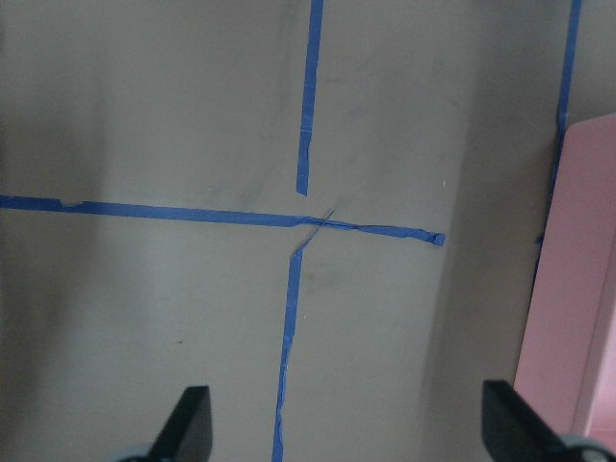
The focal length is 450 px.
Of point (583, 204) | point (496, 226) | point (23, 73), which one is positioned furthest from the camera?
point (496, 226)

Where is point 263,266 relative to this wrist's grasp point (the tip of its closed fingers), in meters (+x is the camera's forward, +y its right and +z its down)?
(0.220, -0.051, -0.029)

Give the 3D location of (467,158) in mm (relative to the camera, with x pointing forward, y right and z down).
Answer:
(399, 141, -66)

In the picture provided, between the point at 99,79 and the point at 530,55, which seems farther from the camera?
the point at 530,55

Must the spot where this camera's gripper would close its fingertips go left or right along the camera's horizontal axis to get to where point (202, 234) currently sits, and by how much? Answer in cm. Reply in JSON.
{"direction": "left", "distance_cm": 10.0}

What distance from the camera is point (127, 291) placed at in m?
0.364

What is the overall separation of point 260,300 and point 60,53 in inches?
9.69

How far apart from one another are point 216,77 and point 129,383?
0.262m

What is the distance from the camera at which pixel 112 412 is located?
37.5 cm

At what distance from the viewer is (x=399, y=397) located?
0.419 metres

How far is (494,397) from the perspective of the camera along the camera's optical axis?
5.35 inches

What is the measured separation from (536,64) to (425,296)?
0.230 meters

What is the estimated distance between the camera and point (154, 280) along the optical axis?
0.367 metres

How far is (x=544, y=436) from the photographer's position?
11.1cm

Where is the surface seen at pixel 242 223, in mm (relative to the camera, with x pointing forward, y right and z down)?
(373, -56, -7)

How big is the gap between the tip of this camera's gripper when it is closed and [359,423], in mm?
284

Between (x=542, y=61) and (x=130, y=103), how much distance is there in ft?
1.166

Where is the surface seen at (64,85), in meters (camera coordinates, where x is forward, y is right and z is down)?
(0.336, -0.185, -0.111)

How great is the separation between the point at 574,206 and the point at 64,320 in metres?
0.437

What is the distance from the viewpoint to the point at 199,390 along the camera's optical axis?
0.462ft

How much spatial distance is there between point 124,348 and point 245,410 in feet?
0.384

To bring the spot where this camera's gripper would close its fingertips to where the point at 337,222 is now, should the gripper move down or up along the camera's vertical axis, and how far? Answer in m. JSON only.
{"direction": "up", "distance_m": 0.066}

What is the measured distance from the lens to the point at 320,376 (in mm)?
403

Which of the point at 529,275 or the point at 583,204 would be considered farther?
the point at 529,275

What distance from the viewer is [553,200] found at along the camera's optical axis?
41.2 centimetres

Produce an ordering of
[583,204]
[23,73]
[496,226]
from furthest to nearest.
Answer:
[496,226] > [583,204] > [23,73]

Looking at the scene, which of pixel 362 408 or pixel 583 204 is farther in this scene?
pixel 362 408
